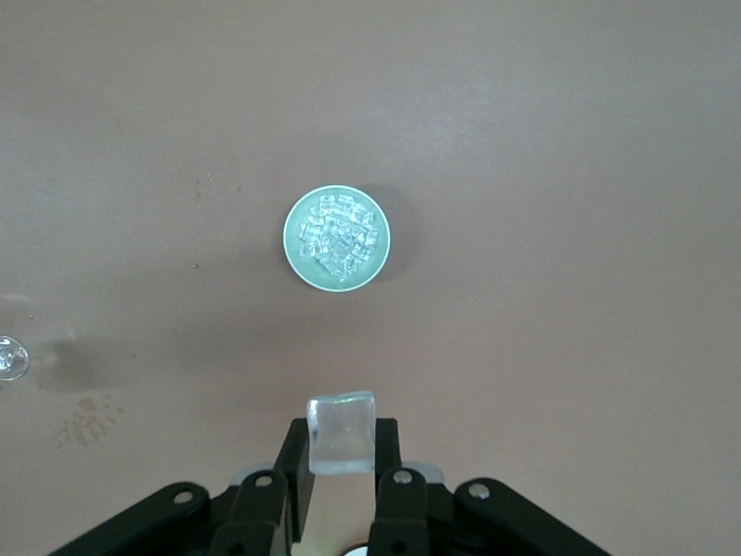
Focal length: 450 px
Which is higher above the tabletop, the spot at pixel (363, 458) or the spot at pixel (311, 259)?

The spot at pixel (363, 458) is higher.

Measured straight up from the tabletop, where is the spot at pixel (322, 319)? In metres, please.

Its height is 0.000 metres.

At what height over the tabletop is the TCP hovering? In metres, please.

I'd estimate 0.460 metres.

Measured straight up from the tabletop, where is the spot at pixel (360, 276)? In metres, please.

It's 0.041 metres up.

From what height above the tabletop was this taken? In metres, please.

The camera is at 0.607 metres.

